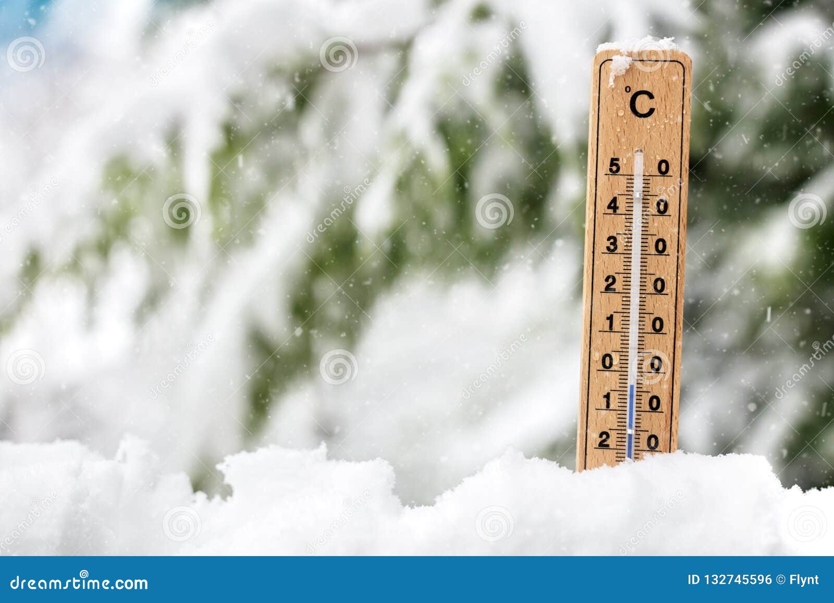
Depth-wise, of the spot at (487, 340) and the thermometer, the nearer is the thermometer.
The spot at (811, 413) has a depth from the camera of 382 millimeters.
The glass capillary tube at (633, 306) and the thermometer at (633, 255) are 21 millimeters apart.
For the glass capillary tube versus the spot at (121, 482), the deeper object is the spot at (121, 482).
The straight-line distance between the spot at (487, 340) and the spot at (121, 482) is 185 millimeters.
